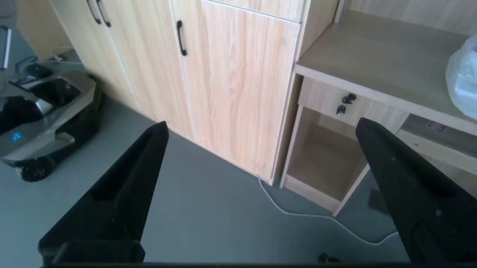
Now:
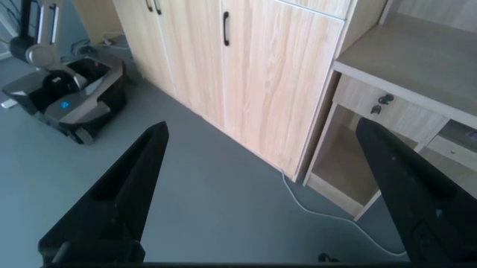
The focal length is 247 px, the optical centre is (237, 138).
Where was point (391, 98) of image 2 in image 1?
[354, 97]
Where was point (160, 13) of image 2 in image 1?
[110, 25]
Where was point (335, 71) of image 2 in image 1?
[297, 75]
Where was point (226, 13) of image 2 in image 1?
[180, 21]
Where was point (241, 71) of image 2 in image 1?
[203, 80]
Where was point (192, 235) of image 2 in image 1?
[172, 257]
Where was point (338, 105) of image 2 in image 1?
[304, 107]
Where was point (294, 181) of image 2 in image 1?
[270, 184]
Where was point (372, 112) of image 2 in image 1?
[337, 112]
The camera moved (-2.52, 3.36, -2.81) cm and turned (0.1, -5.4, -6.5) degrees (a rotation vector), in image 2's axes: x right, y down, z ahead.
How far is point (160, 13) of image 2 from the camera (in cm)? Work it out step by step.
Match in image 1: (110, 25)
Lens distortion: small
Corrected for the turn = (110, 25) rotated by (-0.1, 5.4, 6.5) degrees = (151, 18)
Disparity in x = 151 − 160 = -9 px, too small to triangulate
Estimated depth ≈ 92.6 cm
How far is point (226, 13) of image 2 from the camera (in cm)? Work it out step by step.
Match in image 1: (180, 21)
Lens distortion: small
Corrected for the turn = (180, 21) rotated by (-0.1, 5.4, 6.5) degrees = (217, 19)
Disparity in x = 217 − 226 = -9 px, too small to triangulate
Estimated depth ≈ 71.7 cm
